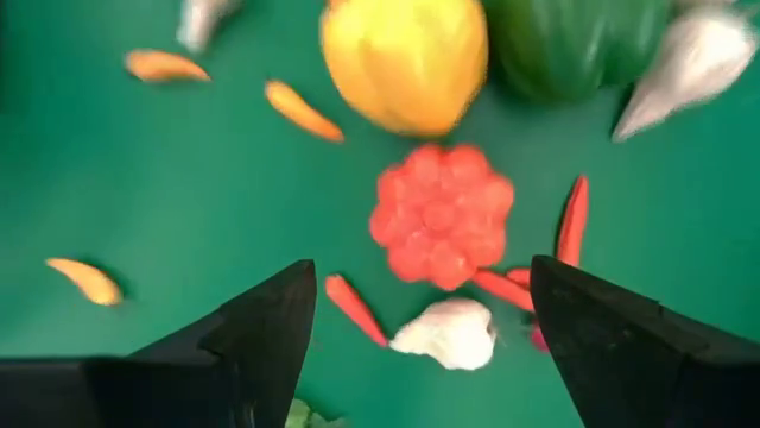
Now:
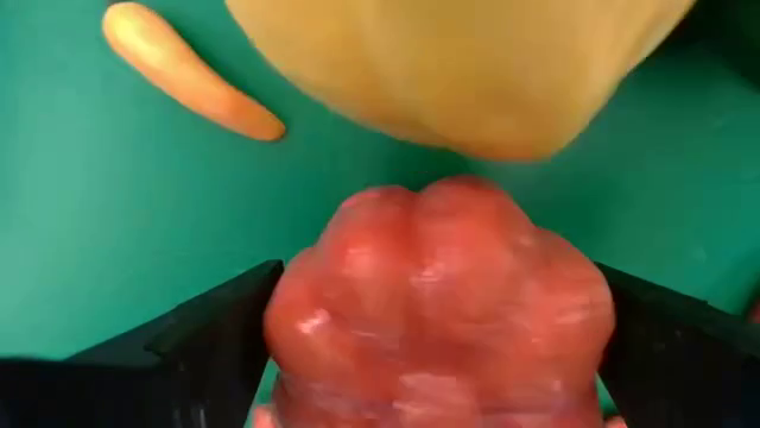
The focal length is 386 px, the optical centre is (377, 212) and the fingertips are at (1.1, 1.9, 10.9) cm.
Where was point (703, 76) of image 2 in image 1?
[523, 105]
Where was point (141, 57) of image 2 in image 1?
[281, 105]
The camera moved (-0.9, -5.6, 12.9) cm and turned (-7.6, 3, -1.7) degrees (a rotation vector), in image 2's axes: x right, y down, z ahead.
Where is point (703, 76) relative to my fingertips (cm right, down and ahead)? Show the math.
Same point in image 1: (523, 105)
Lens distortion: small
With the camera's turn undone = (523, 105) rotated by (7.6, -3, 1.7) degrees = (510, 54)
Disparity in x = 510 - 703 = -193 px
Pixels from centre = 510 - 377 = 133 px
Depth = (focal length * move right - pixels from centre * move ahead) / disparity = (386 * (-0.9) - 133 * 12.9) / (-193) = (-347.4 - 1715.7) / (-193) = -2063.1 / (-193) = 10.7 cm
Right of the camera ~ 9.2 cm
Down from the camera ~ -3.8 cm
Offset = (right, down, depth) - fingertips = (9.2, -3.8, 10.7) - (1.1, 1.9, 10.9) = (8.1, -5.7, -0.2) cm
Would closing now pinch that exact spot? no
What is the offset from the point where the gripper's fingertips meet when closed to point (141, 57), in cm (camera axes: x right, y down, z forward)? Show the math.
Same point in image 1: (281, 105)
Lens distortion: small
With the camera's turn undone = (281, 105) rotated by (7.6, -3, 1.7) degrees = (258, 42)
Disparity in x = 258 - 141 = 117 px
Pixels from centre = 258 - 377 = -119 px
Depth = (focal length * move right - pixels from centre * move ahead) / disparity = (386 * (-0.9) - (-119) * 12.9) / 117 = (-347.4 - (-1535.1)) / 117 = 1187.7 / 117 = 10.2 cm
Right of the camera = (x - centre x) * depth / focal length = (141 - 377) * 10.2 / 386 = -6.2 cm
Down from the camera = (y - centre y) * depth / focal length = (57 - 212) * 10.2 / 386 = -4.1 cm
Offset = (right, down, depth) - fingertips = (-6.2, -4.1, 10.2) - (1.1, 1.9, 10.9) = (-7.3, -6.0, -0.7) cm
Would closing now pinch that exact spot? no
